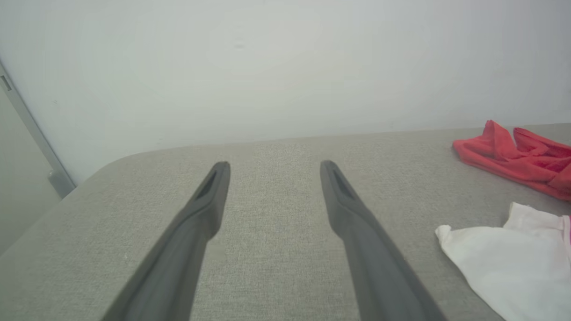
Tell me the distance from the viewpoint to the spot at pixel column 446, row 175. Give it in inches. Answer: The spot at pixel column 446, row 175 sits about 12.1 inches away.
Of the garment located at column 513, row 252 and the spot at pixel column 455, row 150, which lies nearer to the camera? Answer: The garment located at column 513, row 252 is closest.
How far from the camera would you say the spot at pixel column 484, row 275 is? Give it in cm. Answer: Approximately 19.1 centimetres.
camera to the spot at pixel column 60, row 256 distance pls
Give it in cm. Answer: Its depth is about 25.0 centimetres.
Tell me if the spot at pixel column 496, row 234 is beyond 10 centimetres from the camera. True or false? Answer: True.
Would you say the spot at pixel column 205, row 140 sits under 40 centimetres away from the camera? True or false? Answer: False.
